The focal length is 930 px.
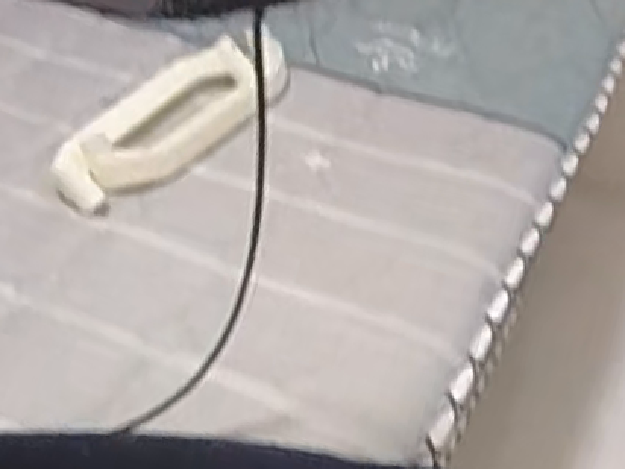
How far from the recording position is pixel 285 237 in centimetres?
80.2

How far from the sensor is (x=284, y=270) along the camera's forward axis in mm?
762

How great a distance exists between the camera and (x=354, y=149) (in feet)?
3.007

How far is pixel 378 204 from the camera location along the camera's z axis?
2.786ft

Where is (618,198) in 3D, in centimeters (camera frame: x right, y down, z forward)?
(50.2, -5.8, 159.1)

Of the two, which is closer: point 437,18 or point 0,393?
point 0,393

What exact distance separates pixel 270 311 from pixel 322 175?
0.197 metres

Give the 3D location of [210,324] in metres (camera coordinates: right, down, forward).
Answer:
(-0.078, 0.068, 0.700)

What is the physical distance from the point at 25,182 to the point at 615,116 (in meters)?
1.170

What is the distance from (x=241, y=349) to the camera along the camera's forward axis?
692 millimetres

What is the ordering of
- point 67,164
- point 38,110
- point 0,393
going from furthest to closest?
point 38,110, point 67,164, point 0,393

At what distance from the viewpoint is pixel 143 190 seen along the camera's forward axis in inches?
32.91

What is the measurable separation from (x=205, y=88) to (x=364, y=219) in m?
0.227

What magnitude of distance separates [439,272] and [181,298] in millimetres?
215

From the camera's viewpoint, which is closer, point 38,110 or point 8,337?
point 8,337

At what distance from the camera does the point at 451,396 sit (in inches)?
26.62

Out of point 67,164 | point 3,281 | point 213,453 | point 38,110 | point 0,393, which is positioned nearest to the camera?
point 213,453

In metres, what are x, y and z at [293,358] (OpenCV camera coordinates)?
(-0.014, 0.094, 0.694)

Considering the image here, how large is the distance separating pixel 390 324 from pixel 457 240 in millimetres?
121

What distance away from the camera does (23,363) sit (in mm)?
668

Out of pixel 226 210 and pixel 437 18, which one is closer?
pixel 226 210

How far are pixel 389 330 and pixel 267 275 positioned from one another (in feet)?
0.352

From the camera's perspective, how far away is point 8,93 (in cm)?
95.7
